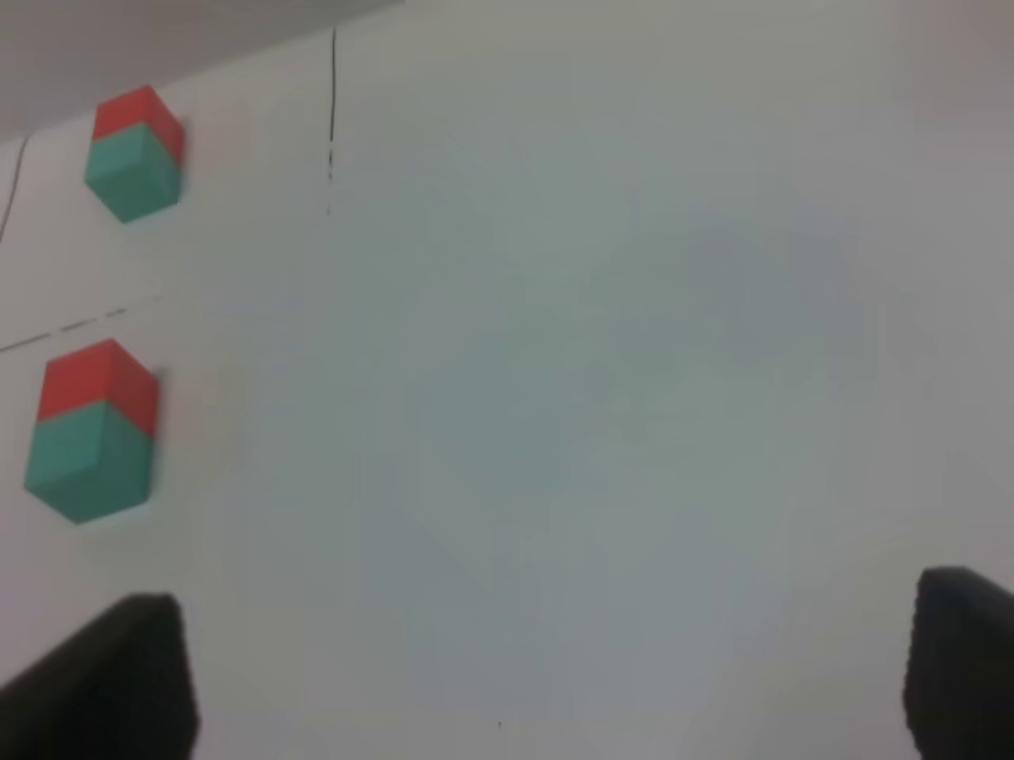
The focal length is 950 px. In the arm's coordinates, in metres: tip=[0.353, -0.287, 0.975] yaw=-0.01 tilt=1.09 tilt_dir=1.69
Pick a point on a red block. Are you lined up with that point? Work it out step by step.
Red block: pixel (97, 372)
Going straight down, the gripper lands: below the picture
Gap right in the picture: about -0.259 m
Gap up in the picture: about 0.255 m
Picture right, in the arm's axes = (cos(yaw), sin(yaw)) = (cos(-0.01), sin(-0.01)) = (1.000, -0.010)
Picture up, in the arm's axes = (-sin(yaw), cos(yaw)) = (0.010, 1.000)
Move = gap right * picture right + gap up * picture up = -0.259 * (1.000, -0.010) + 0.255 * (0.010, 1.000) = (-0.256, 0.258) m
New position = tip + move = (0.353, -0.287) + (-0.256, 0.258) = (0.097, -0.029) m
Length of the move = sqrt((-0.256)^2 + 0.258^2) = 0.363 m
Lined up (within 0.02 m)? 0.363 >= 0.02, so no
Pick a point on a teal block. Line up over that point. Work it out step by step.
Teal block: pixel (89, 459)
Going straight down, the gripper lands: below the picture
Gap right in the picture: about -0.249 m
Gap up in the picture: about 0.204 m
Picture right, in the arm's axes = (cos(yaw), sin(yaw)) = (cos(-0.01), sin(-0.01)) = (1.000, -0.010)
Picture up, in the arm's axes = (-sin(yaw), cos(yaw)) = (0.010, 1.000)
Move = gap right * picture right + gap up * picture up = -0.249 * (1.000, -0.010) + 0.204 * (0.010, 1.000) = (-0.247, 0.206) m
New position = tip + move = (0.353, -0.287) + (-0.247, 0.206) = (0.106, -0.081) m
Length of the move = sqrt((-0.247)^2 + 0.206^2) = 0.322 m
Already lined up (within 0.02 m)? 0.322 >= 0.02, so no
